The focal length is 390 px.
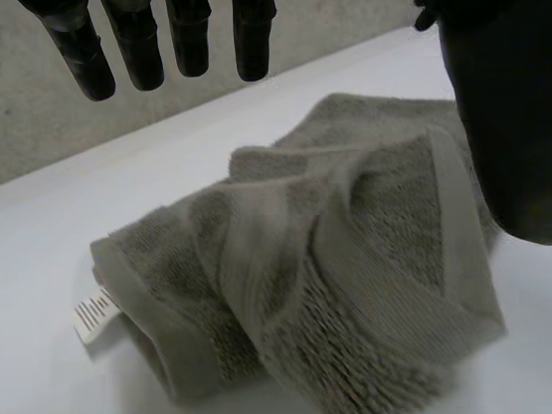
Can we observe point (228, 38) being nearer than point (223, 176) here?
No

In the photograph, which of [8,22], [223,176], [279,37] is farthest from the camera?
[279,37]

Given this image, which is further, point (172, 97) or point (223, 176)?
point (172, 97)

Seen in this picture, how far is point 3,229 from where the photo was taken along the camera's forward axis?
0.436 m

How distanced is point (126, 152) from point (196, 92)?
219 mm

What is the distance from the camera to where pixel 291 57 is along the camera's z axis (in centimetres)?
82.1

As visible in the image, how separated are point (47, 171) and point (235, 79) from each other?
1.252ft

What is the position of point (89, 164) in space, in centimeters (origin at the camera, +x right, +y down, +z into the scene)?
(-28.3, -6.4, 58.1)

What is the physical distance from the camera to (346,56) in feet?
2.699

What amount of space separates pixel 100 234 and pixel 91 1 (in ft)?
1.467

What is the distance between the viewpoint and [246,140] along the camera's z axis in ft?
1.598

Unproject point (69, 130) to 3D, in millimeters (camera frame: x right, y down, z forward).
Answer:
(-350, -129, 647)

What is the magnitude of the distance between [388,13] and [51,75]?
2.423ft

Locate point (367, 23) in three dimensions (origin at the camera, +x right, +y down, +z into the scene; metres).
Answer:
(0.211, -0.423, 0.896)

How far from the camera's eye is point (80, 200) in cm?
45.3

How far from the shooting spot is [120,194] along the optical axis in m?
0.435

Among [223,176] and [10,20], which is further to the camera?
[10,20]

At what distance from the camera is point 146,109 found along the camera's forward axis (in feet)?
2.306

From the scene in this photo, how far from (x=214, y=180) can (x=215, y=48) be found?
0.432 meters

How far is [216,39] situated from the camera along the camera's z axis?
728mm

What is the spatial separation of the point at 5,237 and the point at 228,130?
0.298 meters

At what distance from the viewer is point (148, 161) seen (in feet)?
1.690

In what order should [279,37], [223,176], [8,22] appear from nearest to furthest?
[223,176] < [8,22] < [279,37]
